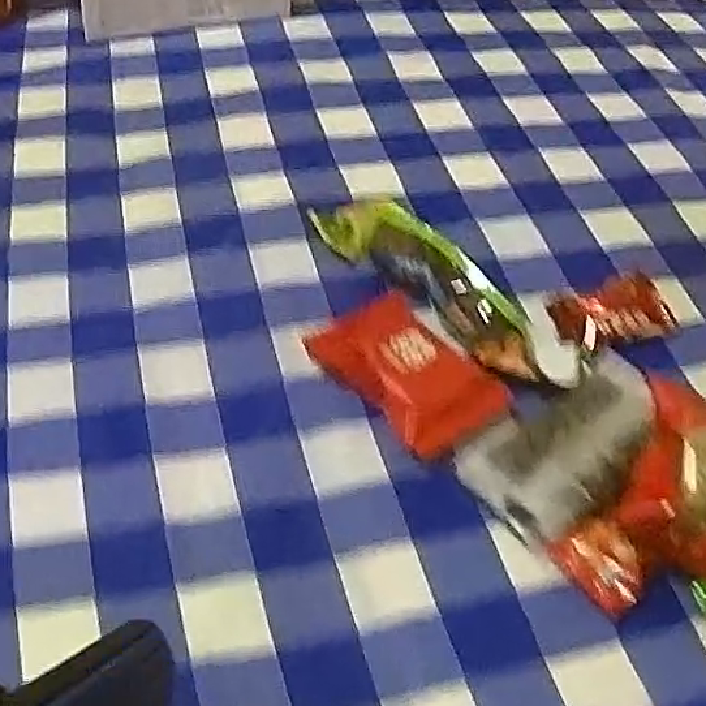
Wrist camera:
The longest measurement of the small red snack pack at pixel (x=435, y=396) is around 6.8 cm.
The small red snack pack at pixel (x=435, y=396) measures 3.5 cm across.
